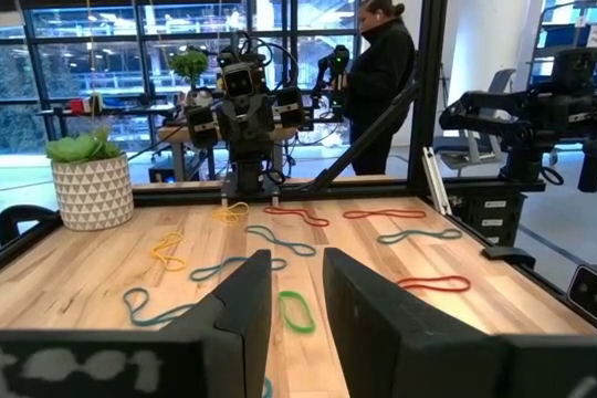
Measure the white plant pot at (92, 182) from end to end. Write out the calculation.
Physical span ~ 12.0 cm
Edge pixels: (89, 163), (98, 229)
Span in the image = sqrt((98 - 89)**2 + (229 - 163)**2) = 67 px
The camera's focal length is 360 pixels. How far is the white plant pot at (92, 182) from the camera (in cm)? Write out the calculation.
Depth = focal length * physical span / span in the image = 360 * 12.0 / 67 = 64.5 cm
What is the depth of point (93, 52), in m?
3.73
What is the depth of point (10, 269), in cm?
51.9
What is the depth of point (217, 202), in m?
0.78
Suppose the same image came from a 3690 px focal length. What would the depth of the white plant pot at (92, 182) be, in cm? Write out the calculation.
Depth = focal length * physical span / span in the image = 3690 * 12.0 / 67 = 660.9 cm
